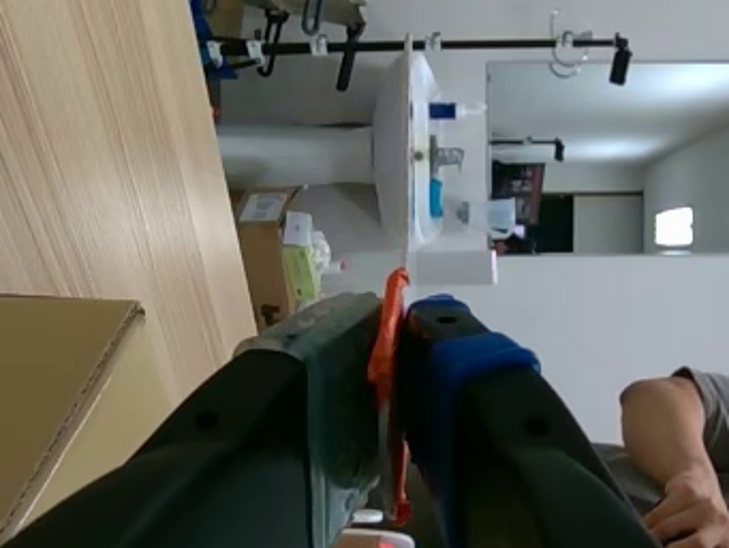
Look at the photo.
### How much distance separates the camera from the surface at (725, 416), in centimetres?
96.4 centimetres from the camera.

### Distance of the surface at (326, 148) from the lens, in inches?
Looks like 94.4 inches.

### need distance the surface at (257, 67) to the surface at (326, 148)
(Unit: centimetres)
Best guess: 30.9 centimetres.

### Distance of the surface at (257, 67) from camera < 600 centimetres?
Yep

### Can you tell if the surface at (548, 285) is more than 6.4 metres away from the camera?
Nope

